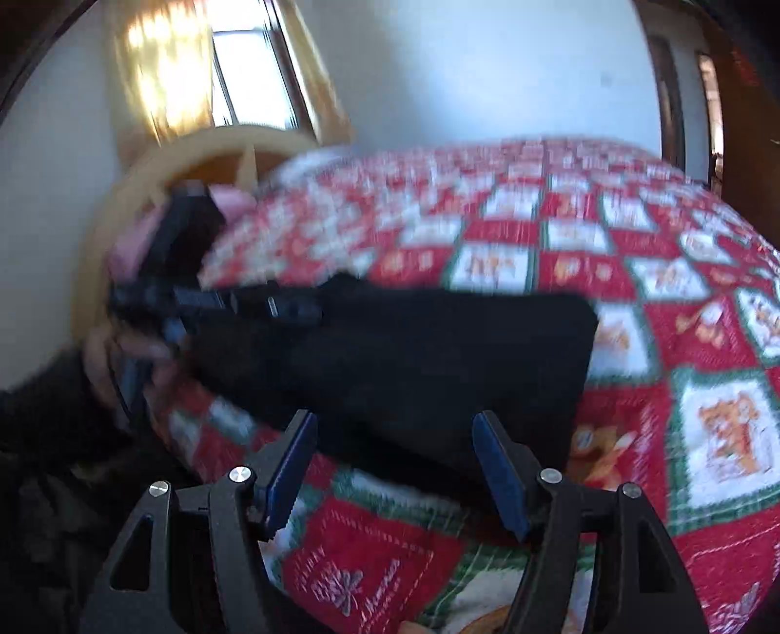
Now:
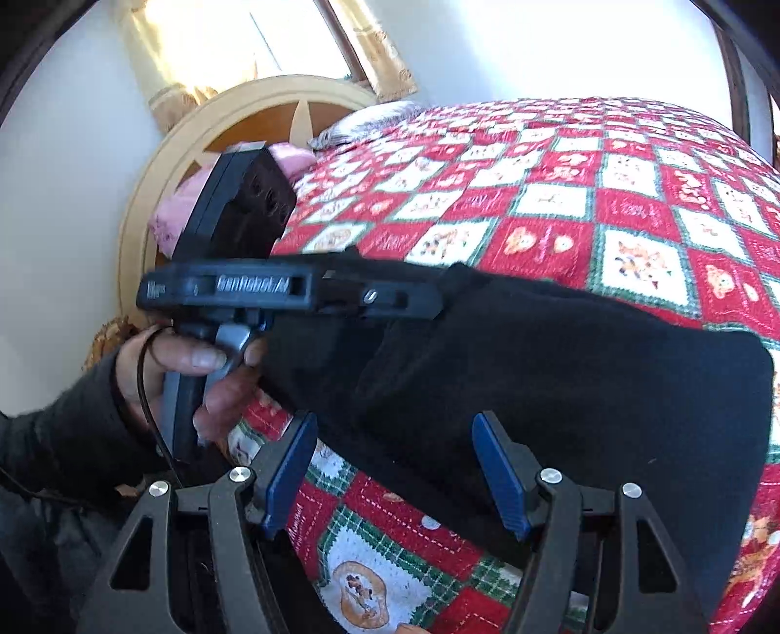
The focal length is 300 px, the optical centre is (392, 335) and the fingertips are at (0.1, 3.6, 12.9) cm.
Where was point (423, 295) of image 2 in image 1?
[308, 306]
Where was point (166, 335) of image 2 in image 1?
[128, 333]
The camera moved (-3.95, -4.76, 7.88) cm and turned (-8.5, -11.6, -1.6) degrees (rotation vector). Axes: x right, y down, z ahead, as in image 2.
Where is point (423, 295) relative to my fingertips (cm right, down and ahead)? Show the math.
Same point in image 1: (308, 306)
Lens distortion: too large to triangulate
Estimated depth ~ 15.7 cm
Right of the camera = (x - centre x) * depth / focal length = (423 - 392) * 15.7 / 300 = 1.6 cm
Down from the camera = (y - centre y) * depth / focal length = (295 - 335) * 15.7 / 300 = -2.1 cm
From the fingertips = (right, down, depth) - fingertips = (1.6, -2.1, 15.7) - (0.1, 3.6, 12.9) = (1.5, -5.7, 2.8) cm
If I closed now, would that point be between the fingertips? no
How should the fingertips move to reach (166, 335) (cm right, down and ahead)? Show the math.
Same point in image 1: (128, 333)
Lens distortion: too large to triangulate
Estimated depth ~ 14.2 cm
Right of the camera ~ -13.5 cm
Down from the camera ~ 0.0 cm
From the fingertips = (right, down, depth) - fingertips = (-13.5, 0.0, 14.2) - (0.1, 3.6, 12.9) = (-13.6, -3.6, 1.3) cm
If I closed now, would that point be between the fingertips? no
